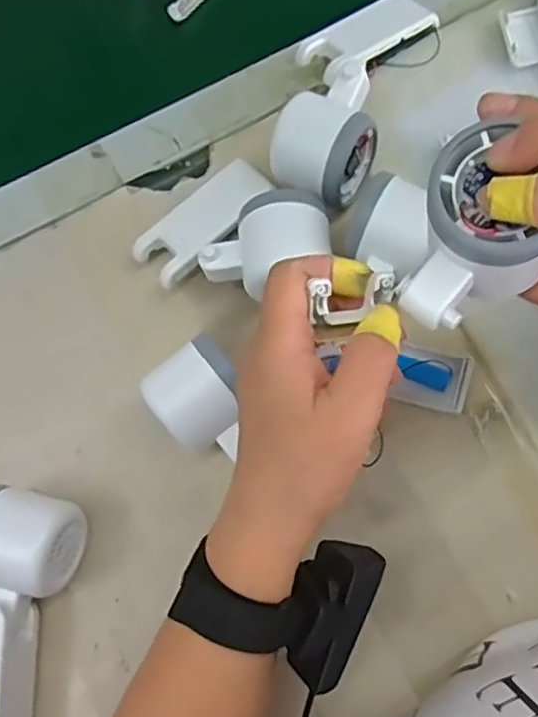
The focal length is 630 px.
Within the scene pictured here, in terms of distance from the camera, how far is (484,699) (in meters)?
0.245

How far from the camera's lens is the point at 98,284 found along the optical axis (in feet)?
1.532

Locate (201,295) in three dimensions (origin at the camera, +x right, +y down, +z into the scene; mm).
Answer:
(-45, -41, 454)

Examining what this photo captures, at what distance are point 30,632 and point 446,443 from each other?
288 mm

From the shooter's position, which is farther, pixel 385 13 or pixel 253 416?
pixel 385 13

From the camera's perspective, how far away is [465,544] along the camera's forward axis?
1.260 feet

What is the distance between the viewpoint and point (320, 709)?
364 millimetres

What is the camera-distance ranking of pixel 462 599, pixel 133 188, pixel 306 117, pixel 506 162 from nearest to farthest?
pixel 506 162
pixel 462 599
pixel 306 117
pixel 133 188

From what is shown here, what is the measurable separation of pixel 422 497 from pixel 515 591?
8.3cm

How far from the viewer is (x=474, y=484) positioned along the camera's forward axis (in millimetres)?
394

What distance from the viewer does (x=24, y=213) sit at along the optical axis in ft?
1.579

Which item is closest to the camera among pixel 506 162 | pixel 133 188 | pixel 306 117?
pixel 506 162

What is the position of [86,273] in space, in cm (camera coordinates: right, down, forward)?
(-12.4, -5.6, 46.8)

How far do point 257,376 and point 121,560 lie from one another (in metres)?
0.205

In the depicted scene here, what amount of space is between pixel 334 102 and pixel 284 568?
0.304 meters

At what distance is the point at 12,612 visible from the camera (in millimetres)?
369

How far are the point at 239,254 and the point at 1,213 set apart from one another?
0.600 ft

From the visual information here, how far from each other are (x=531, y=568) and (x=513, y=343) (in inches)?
5.81

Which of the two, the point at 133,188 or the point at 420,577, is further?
the point at 133,188

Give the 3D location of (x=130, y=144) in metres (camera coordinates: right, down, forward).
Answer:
(-0.095, -0.148, 0.488)

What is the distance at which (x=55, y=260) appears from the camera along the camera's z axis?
1.547 feet

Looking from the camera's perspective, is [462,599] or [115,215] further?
[115,215]

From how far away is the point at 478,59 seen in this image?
46.2 cm
